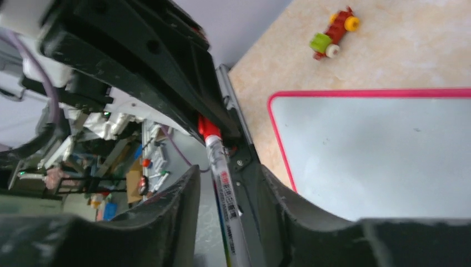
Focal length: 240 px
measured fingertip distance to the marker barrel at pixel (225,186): 23 millimetres
